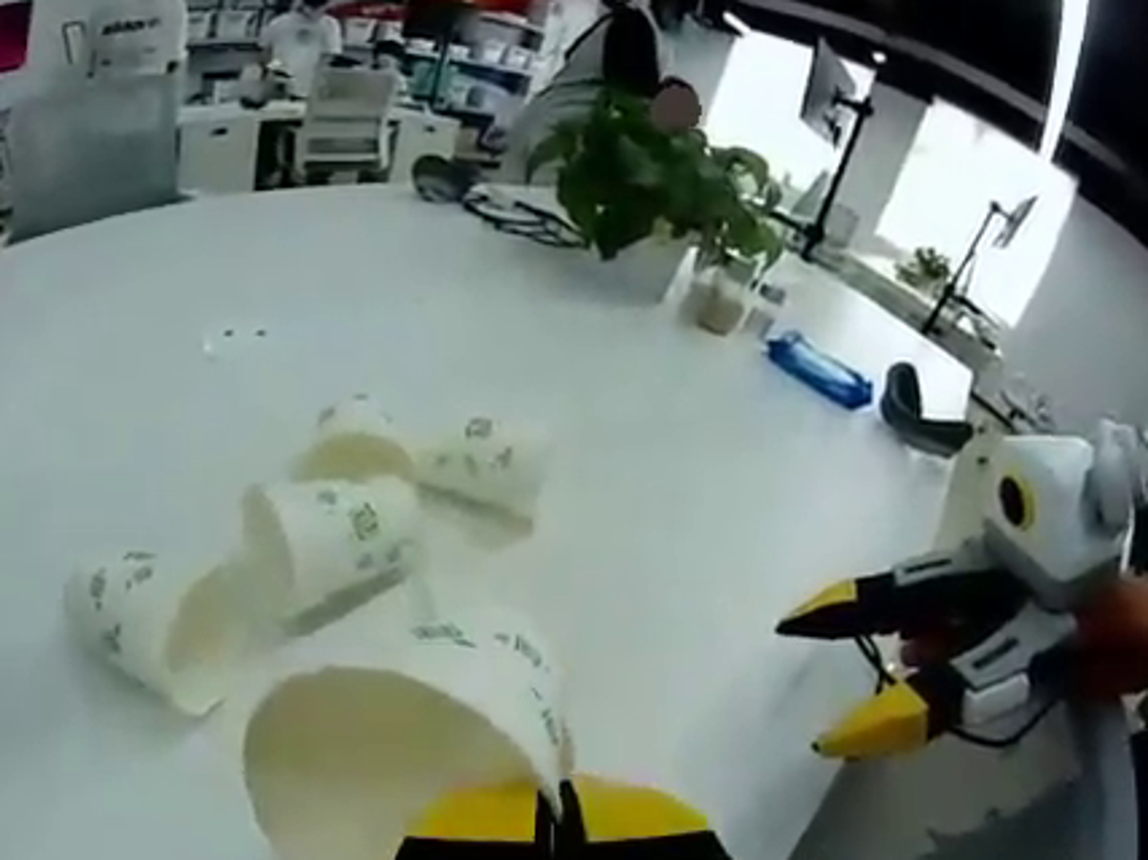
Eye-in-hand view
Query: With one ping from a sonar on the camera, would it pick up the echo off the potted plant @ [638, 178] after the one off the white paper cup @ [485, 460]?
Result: Yes.
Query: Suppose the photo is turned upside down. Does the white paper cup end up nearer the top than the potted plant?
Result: Yes.
